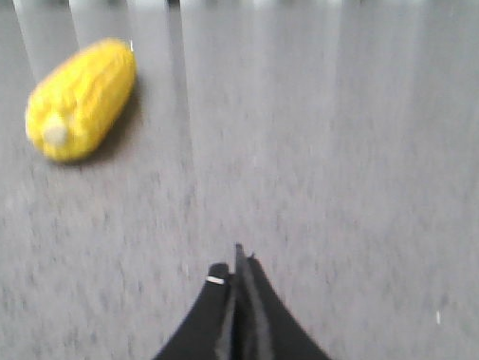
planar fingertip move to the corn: 100 millimetres to the left / 5 millimetres up
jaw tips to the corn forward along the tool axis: 187 millimetres
